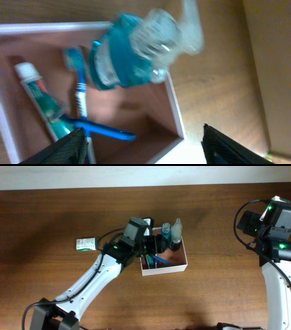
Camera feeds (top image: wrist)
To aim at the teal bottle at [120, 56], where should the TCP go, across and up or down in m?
0.025 left, 0.028 up
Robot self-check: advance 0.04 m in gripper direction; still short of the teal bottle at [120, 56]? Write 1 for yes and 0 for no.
1
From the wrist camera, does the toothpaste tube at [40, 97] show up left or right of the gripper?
left
